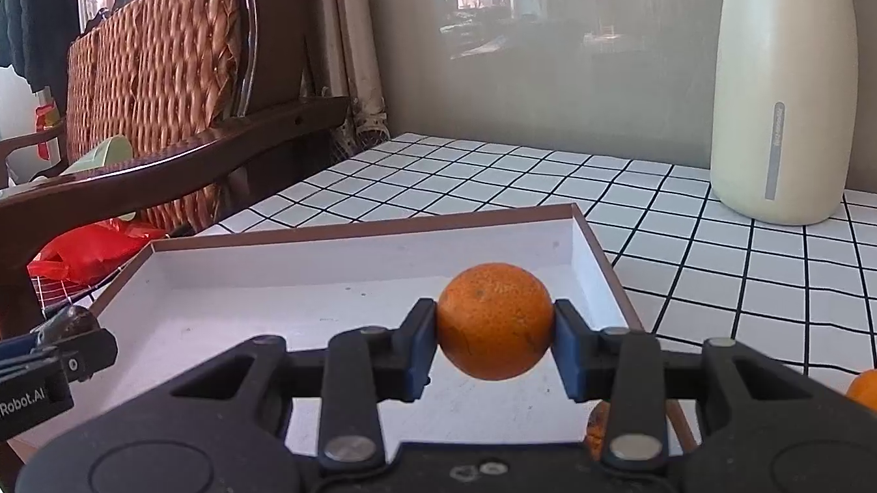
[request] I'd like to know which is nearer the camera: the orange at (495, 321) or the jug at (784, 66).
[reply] The closer one is the orange.
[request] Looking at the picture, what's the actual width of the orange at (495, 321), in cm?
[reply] My estimate is 3 cm.
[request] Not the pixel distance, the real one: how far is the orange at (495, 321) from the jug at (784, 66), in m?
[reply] 0.32 m or so.
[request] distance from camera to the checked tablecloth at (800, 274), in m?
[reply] The camera is 0.29 m from the checked tablecloth at (800, 274).
